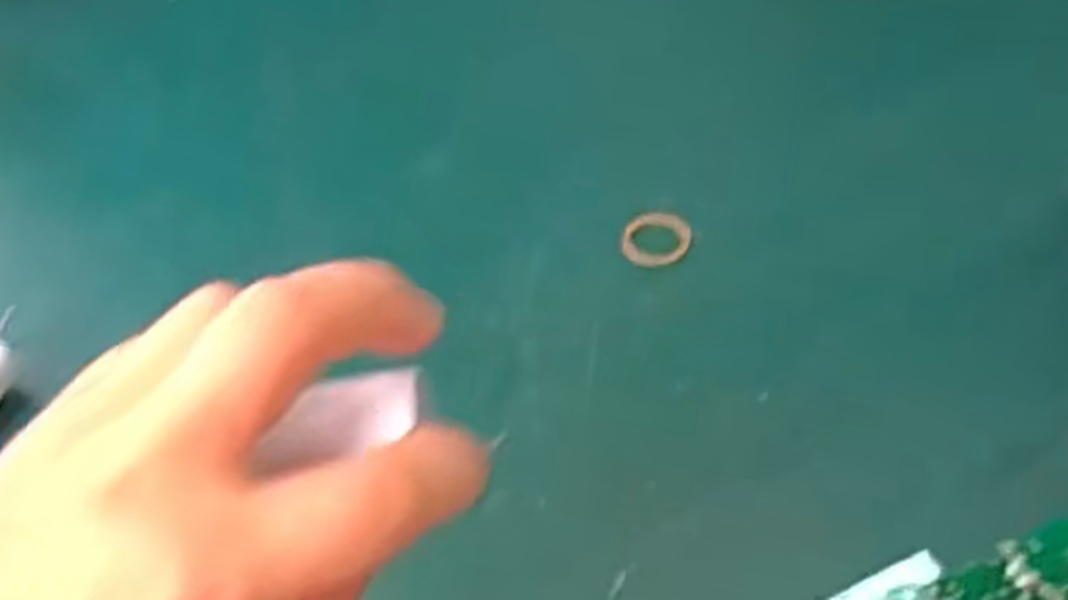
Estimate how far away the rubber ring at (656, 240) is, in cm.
54.9
